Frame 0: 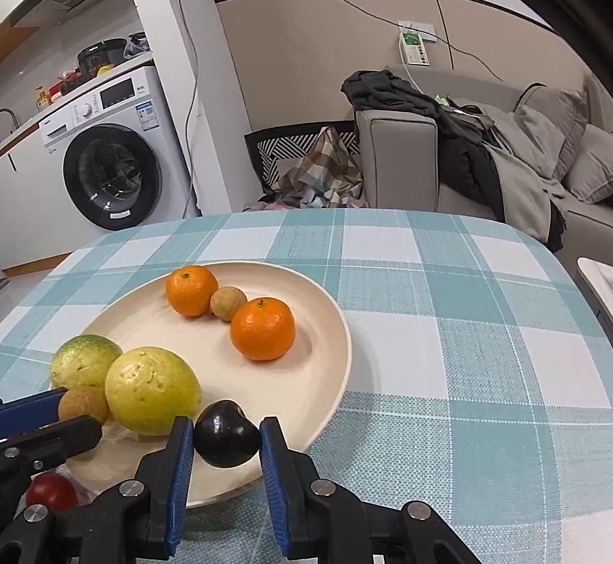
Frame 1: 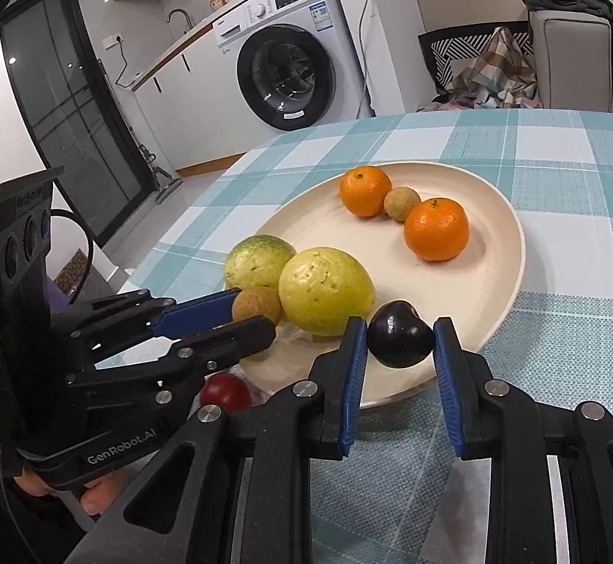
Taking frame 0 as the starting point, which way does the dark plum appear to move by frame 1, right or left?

right

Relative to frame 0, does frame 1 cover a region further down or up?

down

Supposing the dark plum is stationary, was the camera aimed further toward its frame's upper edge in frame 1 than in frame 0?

no

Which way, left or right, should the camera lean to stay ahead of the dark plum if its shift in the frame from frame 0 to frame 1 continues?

right

